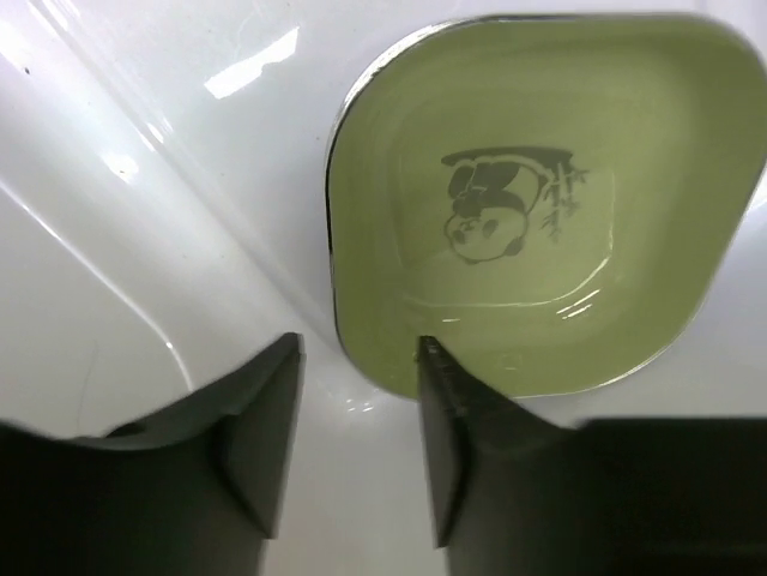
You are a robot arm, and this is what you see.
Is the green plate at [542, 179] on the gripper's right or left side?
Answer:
Right.
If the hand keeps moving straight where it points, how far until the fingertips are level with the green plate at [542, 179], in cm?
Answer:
7.0 cm.
